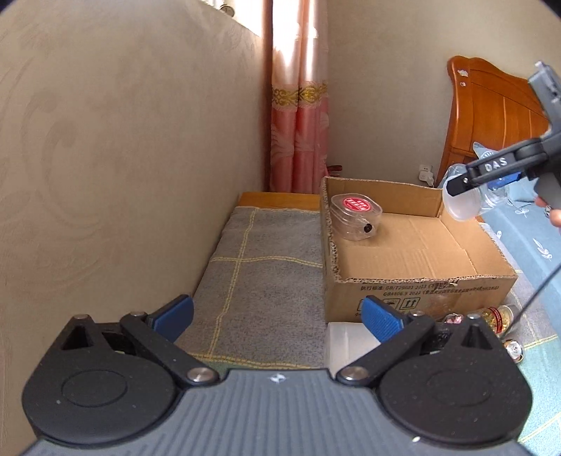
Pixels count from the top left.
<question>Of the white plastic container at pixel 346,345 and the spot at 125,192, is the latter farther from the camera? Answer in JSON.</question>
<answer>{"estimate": false}</answer>
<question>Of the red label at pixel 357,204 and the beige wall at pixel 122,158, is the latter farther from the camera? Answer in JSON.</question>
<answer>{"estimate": false}</answer>
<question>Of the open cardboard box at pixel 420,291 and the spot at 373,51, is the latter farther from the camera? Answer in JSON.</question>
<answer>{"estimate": true}</answer>
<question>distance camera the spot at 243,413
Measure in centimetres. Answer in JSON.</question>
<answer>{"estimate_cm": 4.6}</answer>
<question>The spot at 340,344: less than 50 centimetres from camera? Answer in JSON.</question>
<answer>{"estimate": true}</answer>
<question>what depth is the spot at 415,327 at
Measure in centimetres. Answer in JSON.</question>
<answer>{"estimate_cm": 8.1}</answer>
